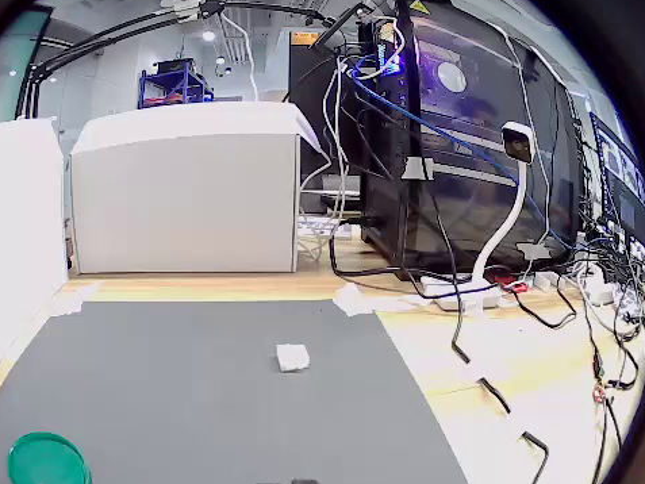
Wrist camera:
1. How much distance separates the camera from the surface at 19,269? (in inches) Leave out the unit.
12.3
2. How much distance separates the camera from the surface at 168,391? (in inches) Leave out the unit.
10.4
3. How much distance separates the camera from the surface at 545,206? (in inches) Leave out the unit.
21.5
4. How much distance separates the camera from the surface at 267,417? (in inches) Leave out the unit.
9.8
5. How much distance separates the camera from the surface at 61,300? (in inches) Leave out the unit.
15.5
6. How much distance separates the camera from the surface at 357,411? (in inches) Leave out the unit.
10.2
